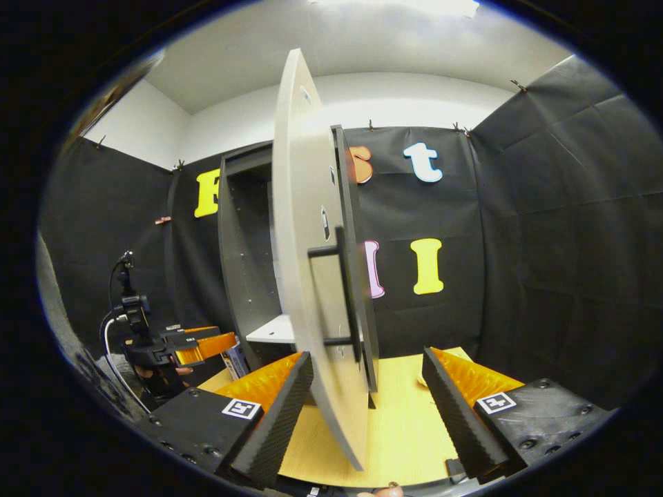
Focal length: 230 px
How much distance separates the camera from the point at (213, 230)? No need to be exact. 41 inches
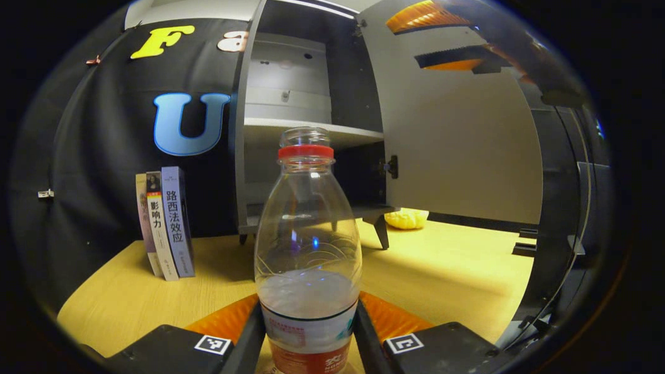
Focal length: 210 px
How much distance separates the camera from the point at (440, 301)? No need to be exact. 10 inches
